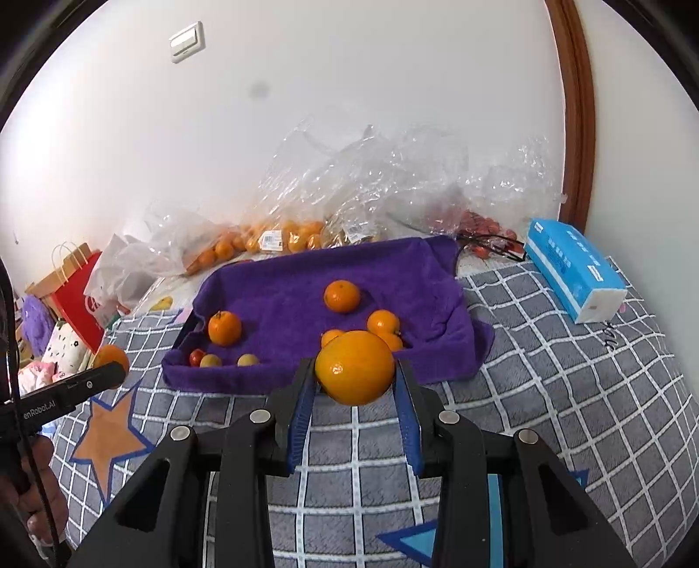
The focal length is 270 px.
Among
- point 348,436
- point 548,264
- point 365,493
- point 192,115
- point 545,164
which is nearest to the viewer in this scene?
point 365,493

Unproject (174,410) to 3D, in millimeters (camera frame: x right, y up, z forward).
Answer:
(-203, -126, 234)

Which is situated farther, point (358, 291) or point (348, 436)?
point (358, 291)

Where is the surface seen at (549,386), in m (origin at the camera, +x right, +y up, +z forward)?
(0.179, -0.081, 0.190)

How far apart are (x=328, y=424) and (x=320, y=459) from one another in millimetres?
34

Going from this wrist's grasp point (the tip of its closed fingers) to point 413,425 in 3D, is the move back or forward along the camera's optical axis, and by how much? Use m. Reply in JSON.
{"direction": "back", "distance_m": 0.052}

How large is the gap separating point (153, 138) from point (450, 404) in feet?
2.46

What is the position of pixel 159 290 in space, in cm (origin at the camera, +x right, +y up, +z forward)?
(-40.5, 1.5, 45.3)

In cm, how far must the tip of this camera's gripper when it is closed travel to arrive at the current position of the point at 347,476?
10.9

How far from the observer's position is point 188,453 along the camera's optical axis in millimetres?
55

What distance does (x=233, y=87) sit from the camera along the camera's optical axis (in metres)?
0.37

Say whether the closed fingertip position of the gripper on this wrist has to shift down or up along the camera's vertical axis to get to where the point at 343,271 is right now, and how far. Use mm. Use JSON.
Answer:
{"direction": "up", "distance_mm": 75}

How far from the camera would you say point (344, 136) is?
0.44 m

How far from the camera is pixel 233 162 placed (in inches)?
18.46

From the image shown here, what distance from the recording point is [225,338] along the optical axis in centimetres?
28.8

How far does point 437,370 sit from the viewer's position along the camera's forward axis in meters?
0.23

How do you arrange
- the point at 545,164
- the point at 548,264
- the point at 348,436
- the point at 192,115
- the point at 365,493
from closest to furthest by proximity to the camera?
the point at 365,493 < the point at 348,436 < the point at 548,264 < the point at 545,164 < the point at 192,115

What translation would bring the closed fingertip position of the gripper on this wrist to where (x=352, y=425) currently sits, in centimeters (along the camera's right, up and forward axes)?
(-0.3, -7.2, 8.2)

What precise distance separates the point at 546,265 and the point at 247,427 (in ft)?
1.21

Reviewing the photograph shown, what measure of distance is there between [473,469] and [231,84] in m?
0.62

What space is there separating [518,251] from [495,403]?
10.74 inches

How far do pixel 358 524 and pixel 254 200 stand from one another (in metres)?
0.51

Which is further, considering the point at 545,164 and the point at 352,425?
the point at 545,164

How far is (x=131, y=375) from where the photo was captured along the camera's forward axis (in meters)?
0.28

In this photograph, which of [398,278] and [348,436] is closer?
[348,436]

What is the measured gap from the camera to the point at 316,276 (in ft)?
1.27

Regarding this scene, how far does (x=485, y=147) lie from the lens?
0.42 meters
